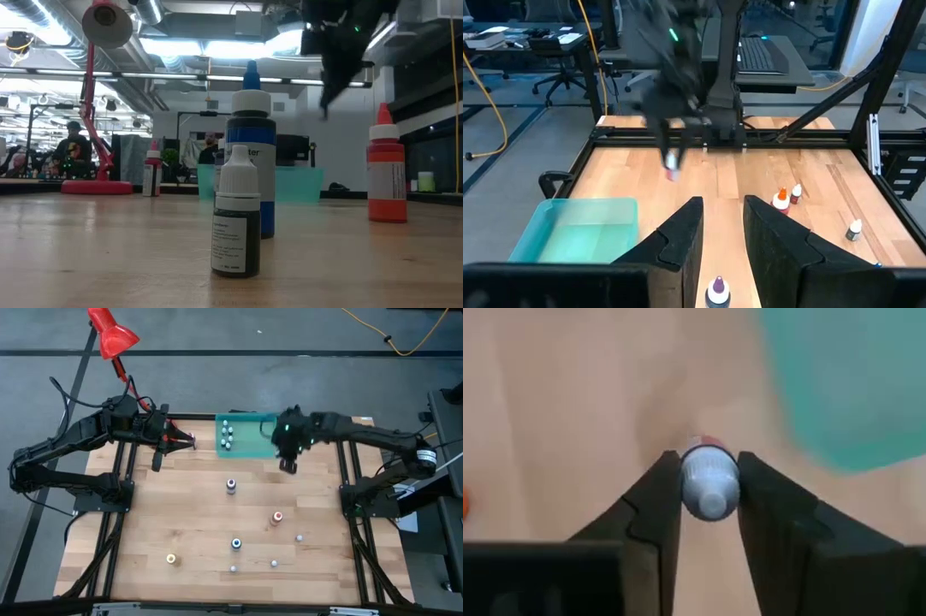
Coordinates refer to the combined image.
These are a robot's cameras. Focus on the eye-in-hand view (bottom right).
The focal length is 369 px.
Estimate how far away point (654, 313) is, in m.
0.285
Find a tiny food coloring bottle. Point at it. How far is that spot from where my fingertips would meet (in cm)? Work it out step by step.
Where the fingertips would meet: at (702, 478), depth ~ 10.9 cm
Tiny food coloring bottle: at (706, 484), depth ~ 8.7 cm
Ahead = object depth - fingertip depth = 8.7 - 10.9 = -2.2 cm
Right of the fingertips ~ -0.1 cm
Down from the fingertips ~ -0.2 cm
Straight-line distance = sqrt(ahead**2 + right**2 + down**2) = sqrt((-2.2)**2 + (-0.1)**2 + (-0.2)**2) = 2.2 cm
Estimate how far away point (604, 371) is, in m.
0.283
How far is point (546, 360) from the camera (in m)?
0.284
